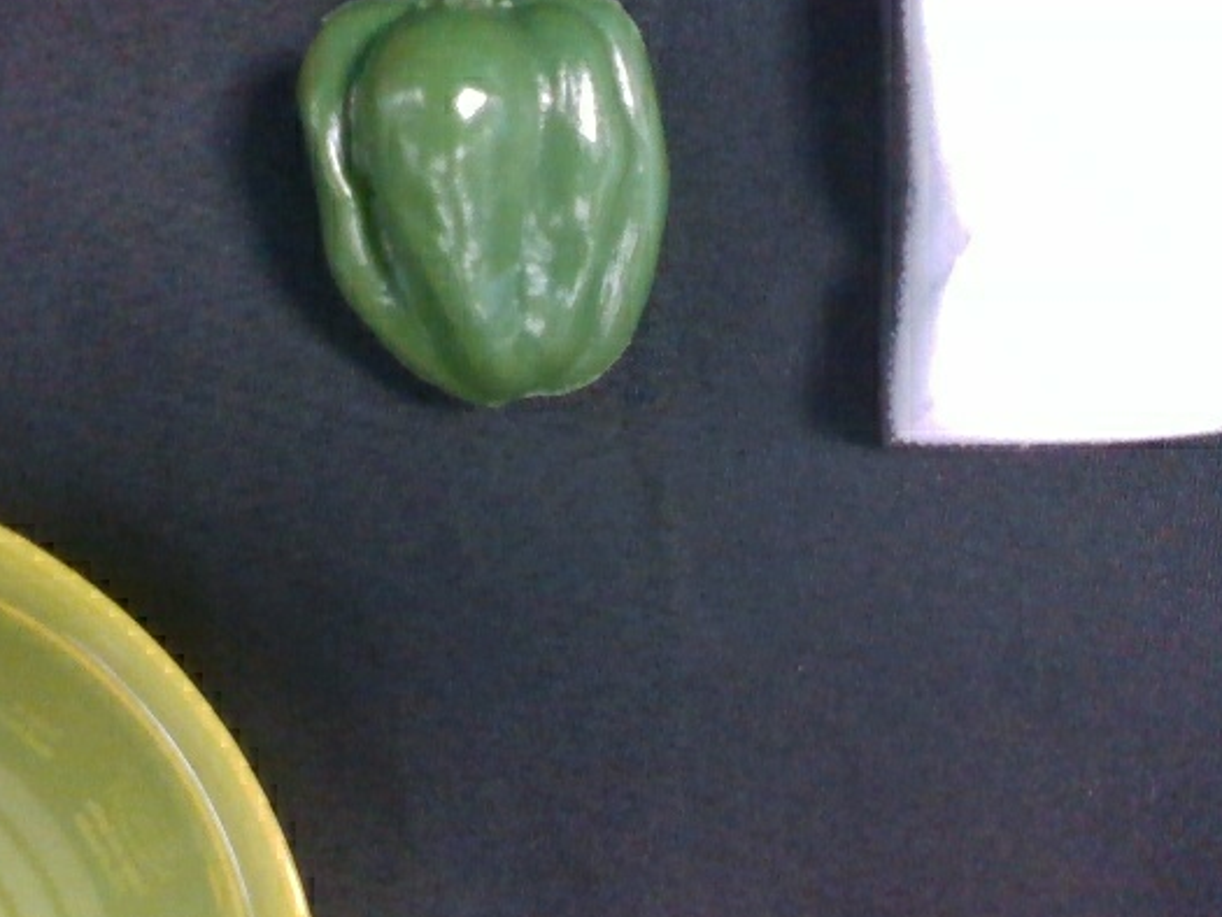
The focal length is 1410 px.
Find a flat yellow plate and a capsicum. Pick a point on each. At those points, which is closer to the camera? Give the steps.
Flat yellow plate: at (3, 790), depth ~ 22.7 cm
Capsicum: at (489, 182), depth ~ 18.9 cm
Compare the depths: 18.9 < 22.7
Closer to the camera: capsicum
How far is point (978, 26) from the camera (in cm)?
20.8
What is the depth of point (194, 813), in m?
0.22
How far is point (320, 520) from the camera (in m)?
0.23
